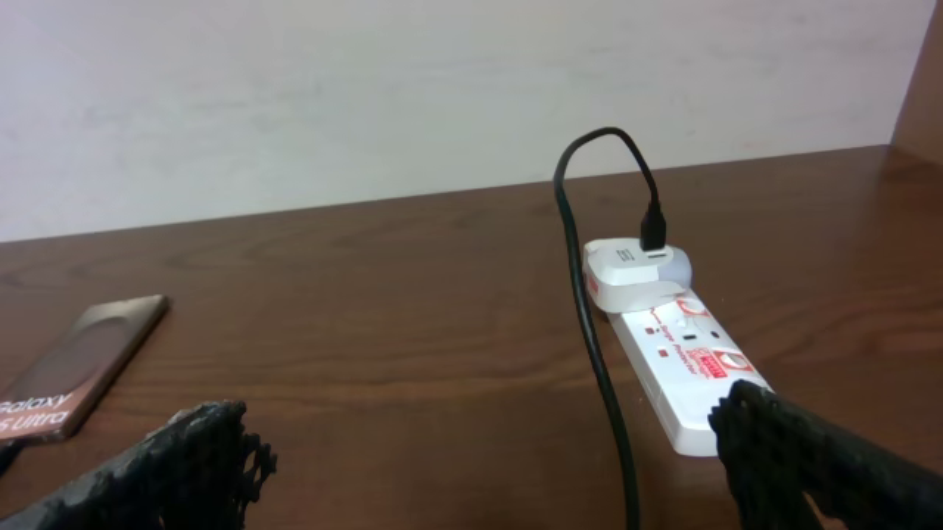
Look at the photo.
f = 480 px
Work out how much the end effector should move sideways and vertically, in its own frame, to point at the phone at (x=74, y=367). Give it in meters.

0.313 left / 0.160 down

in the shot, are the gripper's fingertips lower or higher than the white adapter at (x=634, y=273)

lower

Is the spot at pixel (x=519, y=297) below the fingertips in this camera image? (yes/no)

no

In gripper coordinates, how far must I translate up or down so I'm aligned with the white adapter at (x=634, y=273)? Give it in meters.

0.072 down

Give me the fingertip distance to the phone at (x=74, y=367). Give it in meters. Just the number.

0.421

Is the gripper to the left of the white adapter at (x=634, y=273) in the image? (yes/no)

yes

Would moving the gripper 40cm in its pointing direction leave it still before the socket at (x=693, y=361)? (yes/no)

no

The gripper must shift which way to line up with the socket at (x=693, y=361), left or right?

right

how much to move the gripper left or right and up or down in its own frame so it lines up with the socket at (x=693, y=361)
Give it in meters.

0.137 right / 0.105 down

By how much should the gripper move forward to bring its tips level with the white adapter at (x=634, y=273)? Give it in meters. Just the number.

0.226

